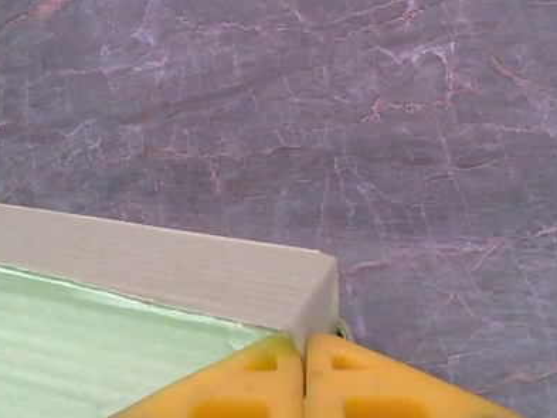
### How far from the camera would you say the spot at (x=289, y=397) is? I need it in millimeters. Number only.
73

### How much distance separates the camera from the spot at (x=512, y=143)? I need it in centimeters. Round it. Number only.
22

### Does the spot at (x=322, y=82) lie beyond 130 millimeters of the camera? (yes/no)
Yes

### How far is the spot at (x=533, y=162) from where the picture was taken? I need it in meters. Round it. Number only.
0.21

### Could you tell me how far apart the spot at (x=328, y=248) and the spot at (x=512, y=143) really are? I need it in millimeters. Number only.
86

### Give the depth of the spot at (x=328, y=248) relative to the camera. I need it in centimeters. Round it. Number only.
22

